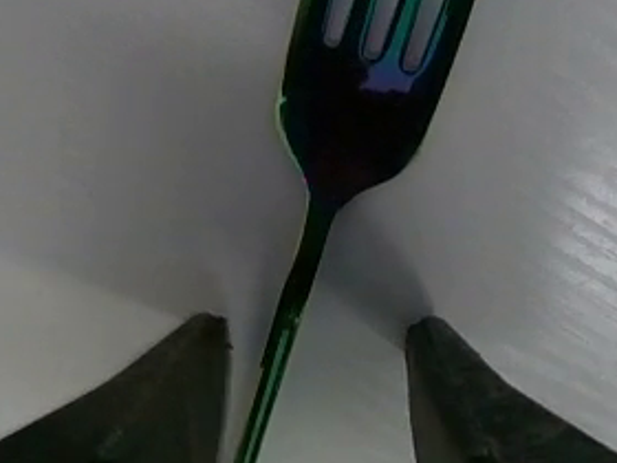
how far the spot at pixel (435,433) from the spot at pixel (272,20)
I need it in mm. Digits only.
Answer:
63
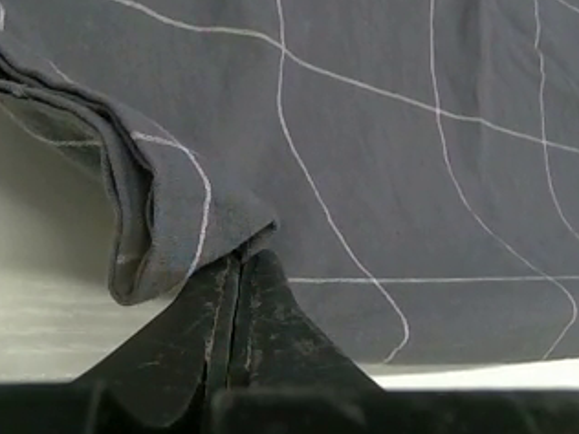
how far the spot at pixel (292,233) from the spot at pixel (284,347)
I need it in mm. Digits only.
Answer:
128
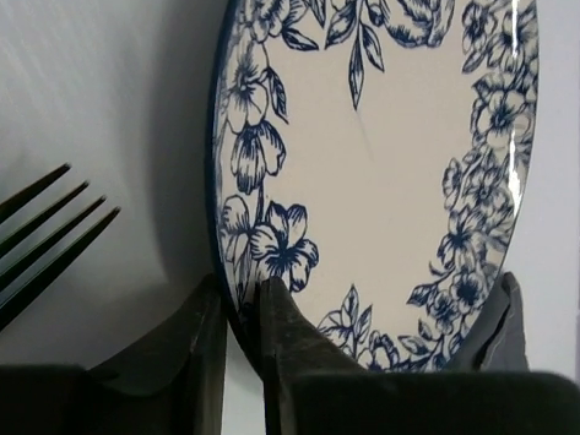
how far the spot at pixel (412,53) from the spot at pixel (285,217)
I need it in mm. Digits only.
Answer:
92
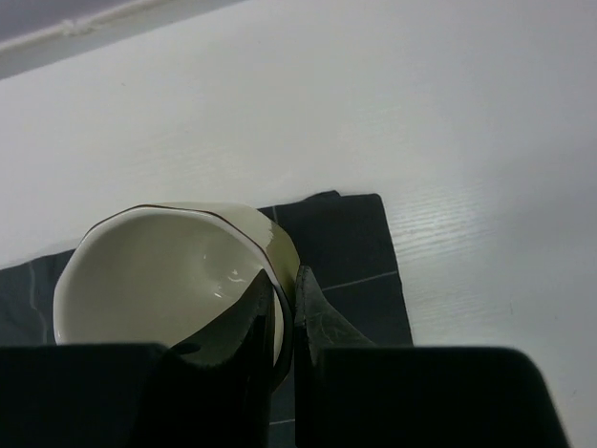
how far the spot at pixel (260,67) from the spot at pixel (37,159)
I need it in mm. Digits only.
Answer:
201
